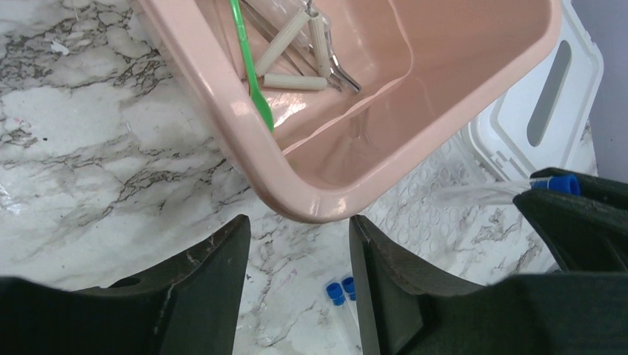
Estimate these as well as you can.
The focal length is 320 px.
From the viewpoint of this photo, the point at (213, 282) is 9 centimeters away.
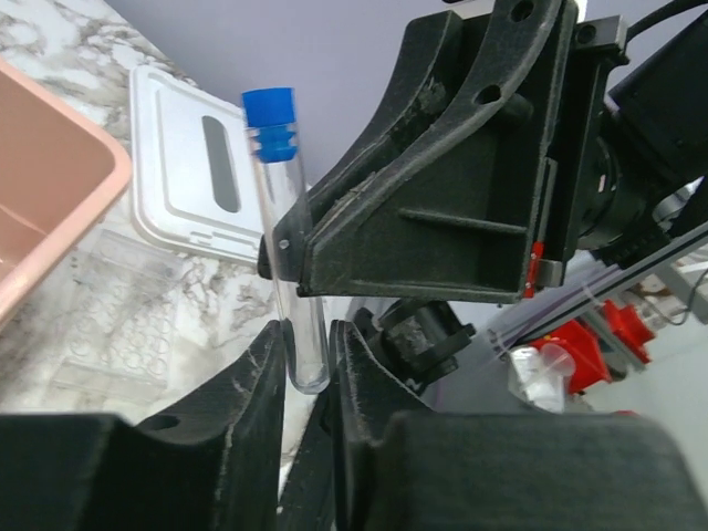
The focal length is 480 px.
From the viewpoint of this photo, the point at (370, 283) is 13 centimeters away.
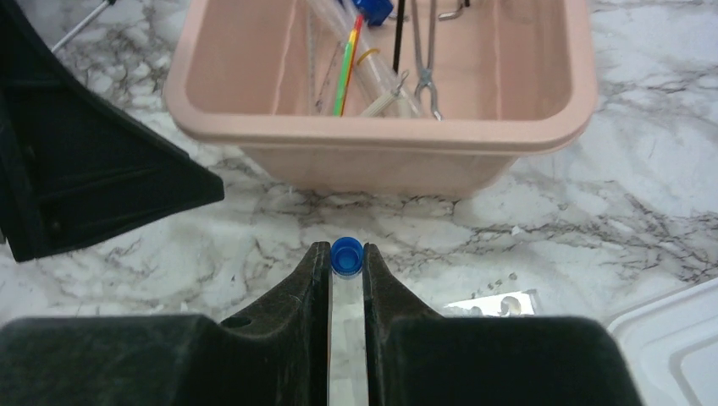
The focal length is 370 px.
From the viewpoint of this photo, the point at (454, 211) is 30 centimeters away.
